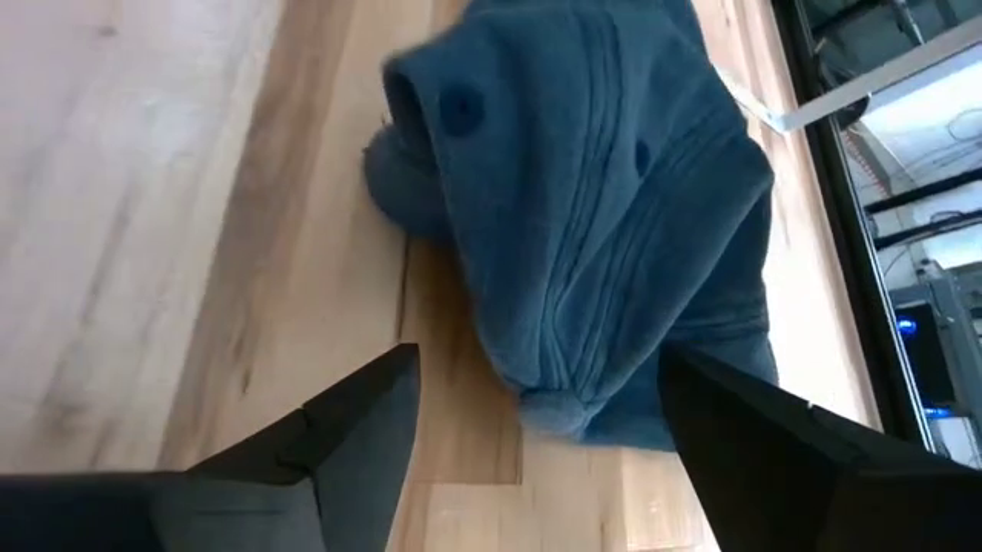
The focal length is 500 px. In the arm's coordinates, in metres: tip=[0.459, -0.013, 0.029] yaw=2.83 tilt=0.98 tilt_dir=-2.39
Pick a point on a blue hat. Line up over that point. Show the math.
Blue hat: at (563, 160)
Going straight down, the gripper lands at: (526, 367)
Gap right in the image ≈ -0.011 m (as if seen from straight overhead; perspective puts the point's pixel right of the landing spot)
Gap up in the image ≈ 0.035 m
Image right, in the arm's axes = (cos(yaw), sin(yaw)) = (cos(2.83), sin(2.83)) = (-0.952, 0.307)
Image up, in the arm's axes = (-sin(yaw), cos(yaw)) = (-0.307, -0.952)
Move = gap right × image right + gap up × image up = -0.011 × (-0.952, 0.307) + 0.035 × (-0.307, -0.952) = (0.000, -0.037) m
Goal = tip + move = (0.459, -0.013) + (0.000, -0.037) = (0.459, -0.050) m
Length of the move = √(0.000² + (-0.037)²) = 0.037 m
Lined up to begin with (within 0.02 m)? 0.037 ≥ 0.02, so no
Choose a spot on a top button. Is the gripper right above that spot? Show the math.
Top button: at (462, 100)
Going straight down, the gripper lands at: (526, 367)
Gap right in the image ≈ -0.036 m
Gap up in the image ≈ 0.038 m
Image right, in the arm's axes = (cos(yaw), sin(yaw)) = (cos(2.83), sin(2.83)) = (-0.952, 0.307)
Image up, in the arm's axes = (-sin(yaw), cos(yaw)) = (-0.307, -0.952)
Move = gap right × image right + gap up × image up = -0.036 × (-0.952, 0.307) + 0.038 × (-0.307, -0.952) = (0.023, -0.047) m
Goal = tip + move = (0.459, -0.013) + (0.023, -0.047) = (0.482, -0.060) m
Length of the move = √(0.023² + (-0.047)²) = 0.052 m
Lined up (within 0.02 m)? 0.052 ≥ 0.02, so no
